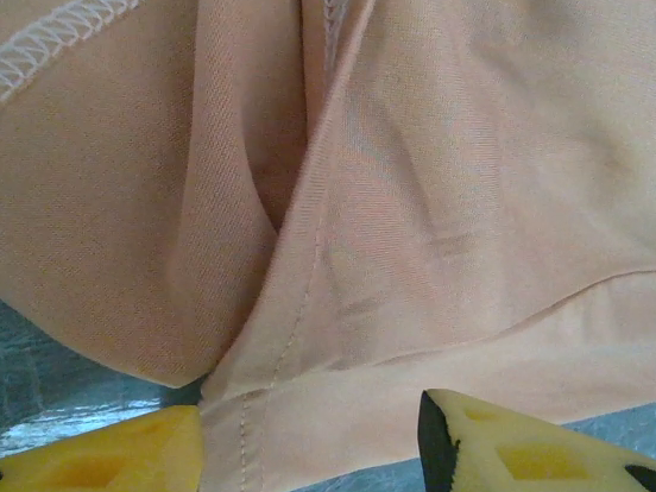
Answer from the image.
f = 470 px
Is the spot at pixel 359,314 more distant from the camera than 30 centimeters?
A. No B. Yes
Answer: A
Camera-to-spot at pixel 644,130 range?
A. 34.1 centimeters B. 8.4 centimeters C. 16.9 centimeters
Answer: C
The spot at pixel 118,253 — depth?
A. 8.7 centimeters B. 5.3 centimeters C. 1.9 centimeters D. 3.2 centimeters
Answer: A
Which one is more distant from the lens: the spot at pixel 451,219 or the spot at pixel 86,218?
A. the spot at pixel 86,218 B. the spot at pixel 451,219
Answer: B
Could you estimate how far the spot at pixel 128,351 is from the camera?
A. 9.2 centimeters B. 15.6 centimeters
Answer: A
